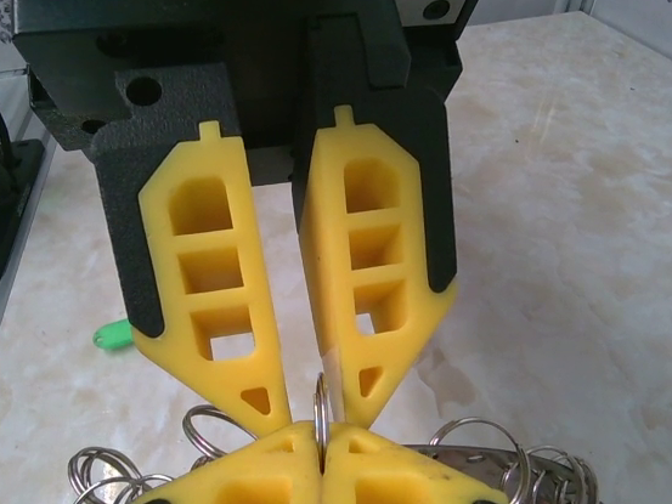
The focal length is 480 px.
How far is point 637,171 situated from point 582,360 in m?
0.222

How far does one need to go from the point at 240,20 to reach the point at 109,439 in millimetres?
249

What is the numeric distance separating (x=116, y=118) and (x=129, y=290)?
0.044 meters

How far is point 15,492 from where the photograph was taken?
238mm

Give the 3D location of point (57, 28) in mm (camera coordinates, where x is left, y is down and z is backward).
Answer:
(49, -39, -83)

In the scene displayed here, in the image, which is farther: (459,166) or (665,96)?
(665,96)

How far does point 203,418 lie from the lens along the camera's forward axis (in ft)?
0.875

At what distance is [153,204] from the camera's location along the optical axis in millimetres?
86

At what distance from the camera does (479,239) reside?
1.204ft

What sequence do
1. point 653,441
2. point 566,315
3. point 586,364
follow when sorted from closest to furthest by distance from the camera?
point 653,441 → point 586,364 → point 566,315

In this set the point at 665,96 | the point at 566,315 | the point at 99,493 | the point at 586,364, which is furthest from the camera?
the point at 665,96

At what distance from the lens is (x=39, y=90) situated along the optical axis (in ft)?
0.350

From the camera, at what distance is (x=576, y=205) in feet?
1.290

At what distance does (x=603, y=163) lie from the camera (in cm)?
43.3

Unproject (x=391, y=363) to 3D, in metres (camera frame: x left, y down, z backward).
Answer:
(-0.011, 0.022, -0.095)

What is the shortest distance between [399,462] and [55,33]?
93 mm

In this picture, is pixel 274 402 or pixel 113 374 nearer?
pixel 274 402

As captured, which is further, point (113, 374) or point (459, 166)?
point (459, 166)

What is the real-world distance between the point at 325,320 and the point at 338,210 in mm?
27

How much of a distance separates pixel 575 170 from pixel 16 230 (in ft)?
1.580

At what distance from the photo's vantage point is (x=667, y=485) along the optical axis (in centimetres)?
23.5

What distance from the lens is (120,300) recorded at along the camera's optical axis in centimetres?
33.2

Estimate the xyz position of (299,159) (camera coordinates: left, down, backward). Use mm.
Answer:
(9, -24, -124)
